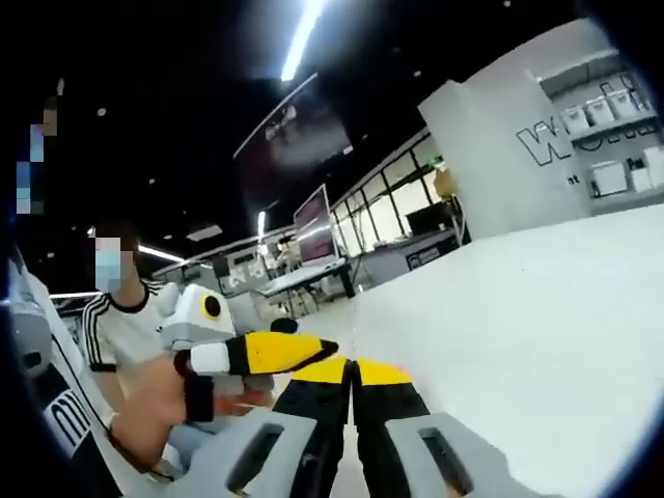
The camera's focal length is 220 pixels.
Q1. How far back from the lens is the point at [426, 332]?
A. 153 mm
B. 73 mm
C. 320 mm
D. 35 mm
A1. C. 320 mm

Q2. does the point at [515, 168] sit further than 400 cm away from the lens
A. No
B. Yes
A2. A. No

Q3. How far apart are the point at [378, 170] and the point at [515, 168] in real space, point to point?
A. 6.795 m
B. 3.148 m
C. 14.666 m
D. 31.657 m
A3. B. 3.148 m

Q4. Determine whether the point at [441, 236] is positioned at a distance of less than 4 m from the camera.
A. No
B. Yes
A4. B. Yes

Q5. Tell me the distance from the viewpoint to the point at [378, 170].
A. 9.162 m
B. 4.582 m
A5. B. 4.582 m

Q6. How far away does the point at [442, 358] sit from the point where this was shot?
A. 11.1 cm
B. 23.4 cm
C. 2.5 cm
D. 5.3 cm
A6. B. 23.4 cm

